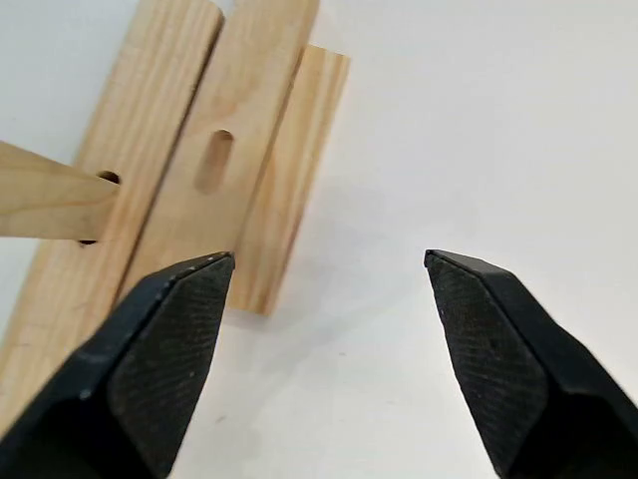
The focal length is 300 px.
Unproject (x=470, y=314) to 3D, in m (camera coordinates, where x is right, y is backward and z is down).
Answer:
(0.034, -0.073, 0.016)

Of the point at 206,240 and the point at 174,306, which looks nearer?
the point at 174,306

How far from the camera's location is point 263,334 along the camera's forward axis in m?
0.158

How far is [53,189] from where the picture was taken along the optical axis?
121 mm

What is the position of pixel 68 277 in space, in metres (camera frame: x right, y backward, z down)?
(-0.123, -0.144, 0.015)

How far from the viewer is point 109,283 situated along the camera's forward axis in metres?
0.145

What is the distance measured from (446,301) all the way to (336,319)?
8.1 centimetres

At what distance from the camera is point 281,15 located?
0.160 m

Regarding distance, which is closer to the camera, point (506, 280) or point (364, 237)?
point (506, 280)

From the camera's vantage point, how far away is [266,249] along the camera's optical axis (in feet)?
0.505

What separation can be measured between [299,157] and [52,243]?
0.126 metres

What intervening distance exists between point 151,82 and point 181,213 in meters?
0.070

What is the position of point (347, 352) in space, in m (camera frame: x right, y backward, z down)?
(0.010, -0.159, 0.056)

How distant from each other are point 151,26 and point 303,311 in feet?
0.551

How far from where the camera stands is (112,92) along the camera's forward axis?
0.152 metres

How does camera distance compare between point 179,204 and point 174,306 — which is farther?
point 179,204

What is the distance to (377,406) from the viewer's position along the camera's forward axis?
15.6 centimetres

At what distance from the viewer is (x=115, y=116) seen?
151 mm

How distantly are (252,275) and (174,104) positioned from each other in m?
0.095

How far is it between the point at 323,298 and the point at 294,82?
0.116 m

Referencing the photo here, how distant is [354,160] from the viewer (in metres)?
0.171
